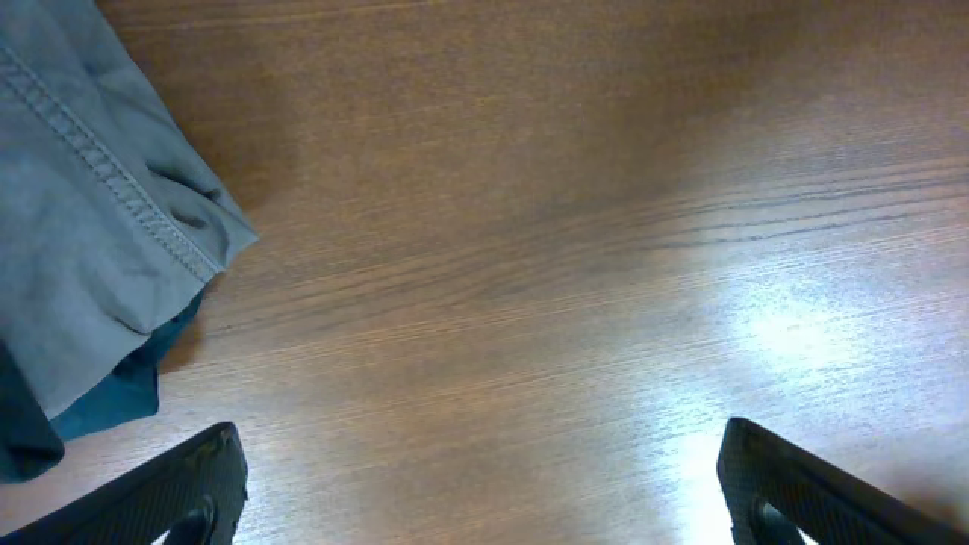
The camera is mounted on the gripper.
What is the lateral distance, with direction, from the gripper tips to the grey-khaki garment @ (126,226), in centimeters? Roughly 15.0 cm to the left for the grey-khaki garment @ (126,226).
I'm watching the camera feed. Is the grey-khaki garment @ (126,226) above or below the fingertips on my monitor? The grey-khaki garment @ (126,226) appears above the fingertips in the image.
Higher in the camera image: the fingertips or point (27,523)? The fingertips are higher in the camera image.
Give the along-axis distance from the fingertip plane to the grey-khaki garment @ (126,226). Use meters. That'd be 0.120 m.
